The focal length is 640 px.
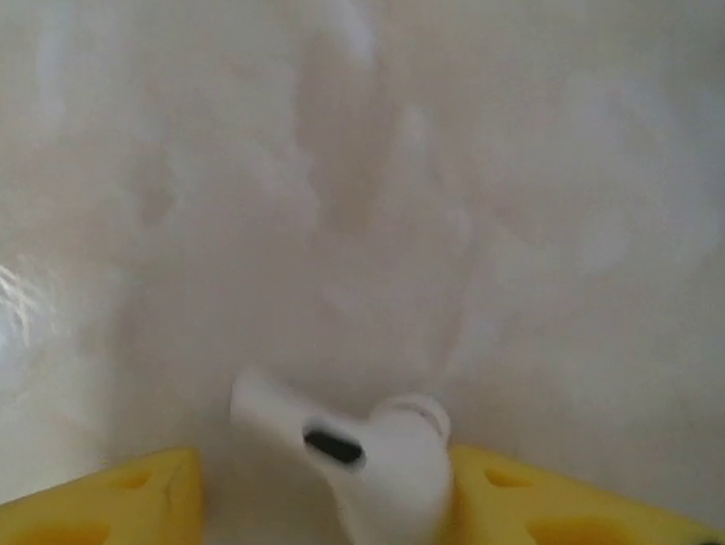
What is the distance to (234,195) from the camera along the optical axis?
0.304 feet

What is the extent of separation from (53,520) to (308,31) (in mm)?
72

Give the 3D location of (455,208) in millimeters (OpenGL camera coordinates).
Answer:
(13, 9, -94)

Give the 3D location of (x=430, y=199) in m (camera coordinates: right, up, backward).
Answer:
(0.010, 0.011, -0.094)

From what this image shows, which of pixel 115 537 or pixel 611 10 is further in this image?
pixel 611 10

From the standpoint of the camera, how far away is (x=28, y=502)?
0.237ft

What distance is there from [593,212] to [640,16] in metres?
0.029

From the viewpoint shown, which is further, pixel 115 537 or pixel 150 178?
pixel 150 178

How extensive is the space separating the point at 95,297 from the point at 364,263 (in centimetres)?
4.1

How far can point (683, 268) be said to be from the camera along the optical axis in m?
0.095

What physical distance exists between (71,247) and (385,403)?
52 mm

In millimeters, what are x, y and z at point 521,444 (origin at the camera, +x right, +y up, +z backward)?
(23, -25, -96)

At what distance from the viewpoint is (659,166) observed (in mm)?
94

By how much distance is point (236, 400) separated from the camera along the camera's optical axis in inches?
3.72

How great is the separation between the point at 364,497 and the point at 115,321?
0.145 ft

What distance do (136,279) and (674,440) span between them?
0.271 feet

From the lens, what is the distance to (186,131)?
0.301ft

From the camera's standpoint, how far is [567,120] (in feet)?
0.307

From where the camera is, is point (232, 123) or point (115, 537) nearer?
point (115, 537)

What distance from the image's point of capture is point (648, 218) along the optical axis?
0.095m

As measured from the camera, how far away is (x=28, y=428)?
0.094 meters
